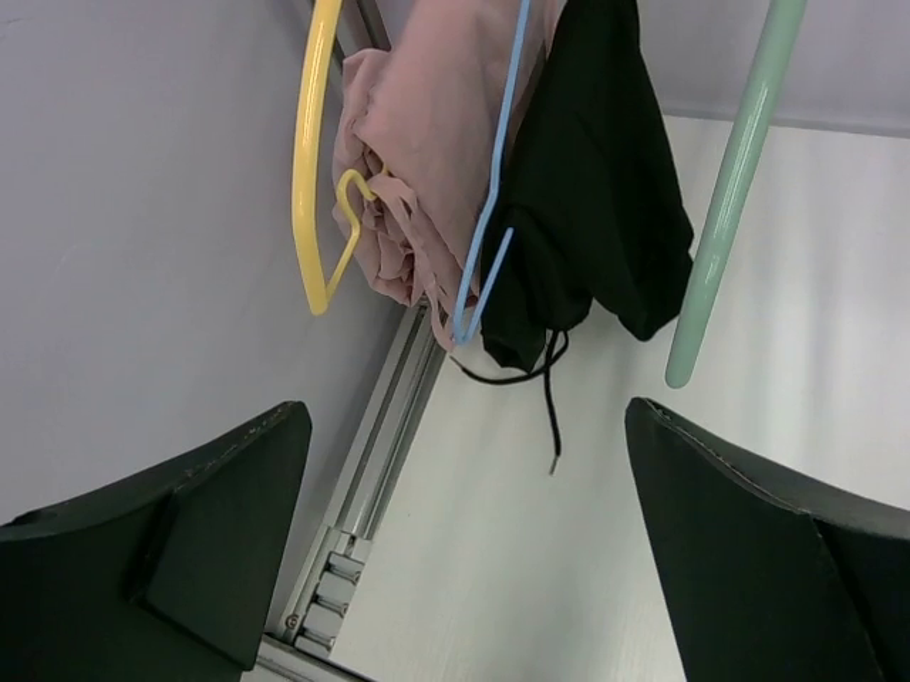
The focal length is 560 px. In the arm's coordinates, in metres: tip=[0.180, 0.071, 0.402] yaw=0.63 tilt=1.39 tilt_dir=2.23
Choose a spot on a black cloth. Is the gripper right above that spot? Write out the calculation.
Black cloth: pixel (589, 192)
Where the gripper would land: (543, 581)
Error right in the image ≈ 0.057 m
Error up in the image ≈ 0.212 m
Image right, in the arm's axes = (cos(yaw), sin(yaw)) = (cos(0.63), sin(0.63)) = (0.808, 0.589)
Image up, in the arm's axes = (-sin(yaw), cos(yaw)) = (-0.589, 0.808)
Move = error right × image right + error up × image up = 0.057 × (0.808, 0.589) + 0.212 × (-0.589, 0.808) = (-0.079, 0.205) m
New position = tip + move = (0.180, 0.071) + (-0.079, 0.205) = (0.101, 0.276) m
Length of the move = √((-0.079)² + 0.205²) = 0.220 m
Lined up (within 0.02 m)? 0.220 ≥ 0.02, so no
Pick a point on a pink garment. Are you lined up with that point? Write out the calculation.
Pink garment: pixel (421, 100)
Where the gripper would land: (543, 581)
Error right in the image ≈ -0.038 m
Error up in the image ≈ 0.220 m
Image right, in the arm's axes = (cos(yaw), sin(yaw)) = (cos(0.63), sin(0.63)) = (0.808, 0.589)
Image up, in the arm's axes = (-sin(yaw), cos(yaw)) = (-0.589, 0.808)
Move = error right × image right + error up × image up = -0.038 × (0.808, 0.589) + 0.220 × (-0.589, 0.808) = (-0.160, 0.155) m
New position = tip + move = (0.180, 0.071) + (-0.160, 0.155) = (0.020, 0.226) m
Length of the move = √((-0.160)² + 0.155²) = 0.223 m
Lined up (within 0.02 m)? 0.223 ≥ 0.02, so no
